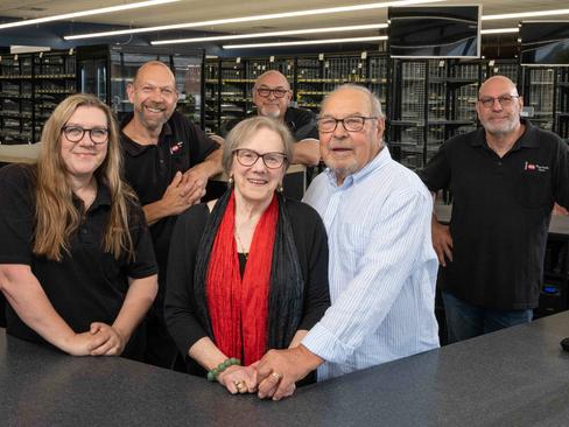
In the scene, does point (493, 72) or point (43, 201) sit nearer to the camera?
point (43, 201)

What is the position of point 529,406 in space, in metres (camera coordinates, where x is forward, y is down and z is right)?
(1.94, 0.46, 0.59)

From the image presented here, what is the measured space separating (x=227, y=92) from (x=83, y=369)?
10914 millimetres

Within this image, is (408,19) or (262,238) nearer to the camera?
(262,238)

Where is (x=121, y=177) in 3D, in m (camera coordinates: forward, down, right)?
(2.59, -0.11, -0.52)

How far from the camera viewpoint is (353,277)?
7.43ft

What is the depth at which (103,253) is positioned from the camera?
239 centimetres

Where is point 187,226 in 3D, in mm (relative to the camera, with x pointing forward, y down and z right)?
(2266, 38, -273)

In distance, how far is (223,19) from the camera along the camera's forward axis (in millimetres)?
17609

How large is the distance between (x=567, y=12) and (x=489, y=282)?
12.8 metres

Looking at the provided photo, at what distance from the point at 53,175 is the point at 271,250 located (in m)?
0.70

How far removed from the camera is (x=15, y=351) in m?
2.29

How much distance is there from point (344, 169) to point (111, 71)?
7.42 metres

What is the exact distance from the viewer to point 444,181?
12.4 feet

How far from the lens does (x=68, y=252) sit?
92.4 inches

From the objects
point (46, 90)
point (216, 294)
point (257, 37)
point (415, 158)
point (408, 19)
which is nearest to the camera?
point (216, 294)

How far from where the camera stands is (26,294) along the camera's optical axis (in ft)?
7.58

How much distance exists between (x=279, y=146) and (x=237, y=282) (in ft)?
1.26

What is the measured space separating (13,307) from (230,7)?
14.0 meters

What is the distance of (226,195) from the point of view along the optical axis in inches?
90.4

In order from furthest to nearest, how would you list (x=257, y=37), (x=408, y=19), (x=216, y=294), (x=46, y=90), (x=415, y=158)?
(x=257, y=37) → (x=46, y=90) → (x=415, y=158) → (x=408, y=19) → (x=216, y=294)

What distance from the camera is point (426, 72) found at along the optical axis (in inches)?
329

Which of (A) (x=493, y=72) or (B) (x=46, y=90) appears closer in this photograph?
(A) (x=493, y=72)
